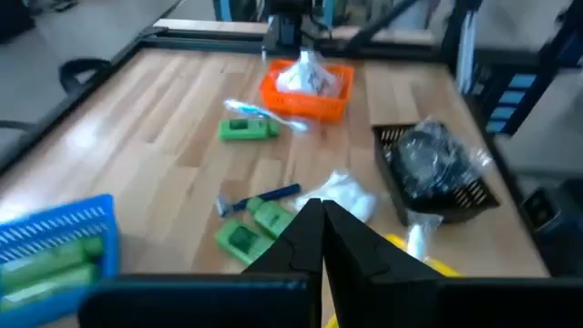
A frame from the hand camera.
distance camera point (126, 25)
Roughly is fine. 288 centimeters.
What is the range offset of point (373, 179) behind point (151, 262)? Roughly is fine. 9 centimeters.
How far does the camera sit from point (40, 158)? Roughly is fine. 46 centimeters.
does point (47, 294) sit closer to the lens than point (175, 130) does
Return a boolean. True
